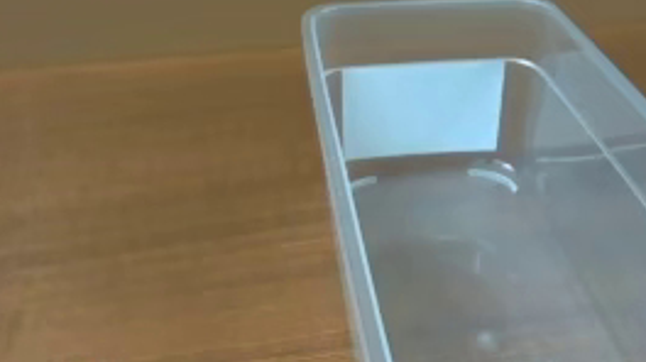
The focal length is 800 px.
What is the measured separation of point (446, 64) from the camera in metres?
0.428

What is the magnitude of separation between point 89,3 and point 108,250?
0.815 ft

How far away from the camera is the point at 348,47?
0.419 meters

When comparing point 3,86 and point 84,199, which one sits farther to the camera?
point 3,86

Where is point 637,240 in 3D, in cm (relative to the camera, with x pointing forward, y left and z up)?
(33.0, -13.4, -2.5)

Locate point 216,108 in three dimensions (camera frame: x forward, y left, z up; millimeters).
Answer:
(538, 70, 47)

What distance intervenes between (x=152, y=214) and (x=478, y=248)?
0.574 ft

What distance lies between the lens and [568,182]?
1.309ft

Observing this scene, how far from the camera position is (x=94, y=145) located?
501mm

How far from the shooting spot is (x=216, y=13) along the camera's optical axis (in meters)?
0.604

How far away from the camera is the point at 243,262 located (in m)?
0.396

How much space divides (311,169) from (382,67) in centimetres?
7.9

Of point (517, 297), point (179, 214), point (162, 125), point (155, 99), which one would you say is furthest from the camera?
point (155, 99)

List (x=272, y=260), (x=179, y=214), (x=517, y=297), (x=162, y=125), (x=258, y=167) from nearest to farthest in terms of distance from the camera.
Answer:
1. (x=517, y=297)
2. (x=272, y=260)
3. (x=179, y=214)
4. (x=258, y=167)
5. (x=162, y=125)

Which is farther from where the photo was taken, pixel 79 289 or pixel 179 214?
pixel 179 214

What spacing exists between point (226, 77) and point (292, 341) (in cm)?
27.8

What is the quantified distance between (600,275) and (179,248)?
0.684 feet

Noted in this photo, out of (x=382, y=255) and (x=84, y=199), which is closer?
(x=382, y=255)

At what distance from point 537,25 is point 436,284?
0.146 m

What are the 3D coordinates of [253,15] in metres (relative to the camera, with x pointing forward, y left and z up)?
(0.609, 0.051, 0.122)

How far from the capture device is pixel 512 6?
0.412 metres

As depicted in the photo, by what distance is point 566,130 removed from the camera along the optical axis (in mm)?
397

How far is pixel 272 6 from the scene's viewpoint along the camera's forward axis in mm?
606
